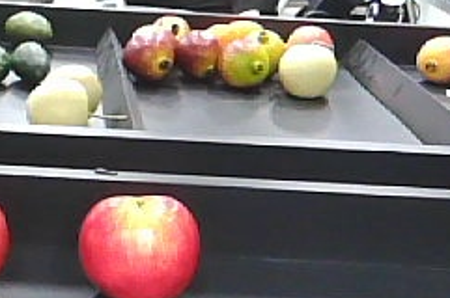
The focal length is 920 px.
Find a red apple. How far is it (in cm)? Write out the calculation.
Location: (140, 241)
Opposite edges: (79, 253), (198, 253)
Size in the image = 198 - 79 = 119 px
Actual size: about 9.6 cm
Depth = focal length * actual size / size in the image = 920 * 9.6 / 119 = 74.2 cm
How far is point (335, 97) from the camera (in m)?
1.392
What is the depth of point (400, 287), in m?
0.808
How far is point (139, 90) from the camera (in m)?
1.371
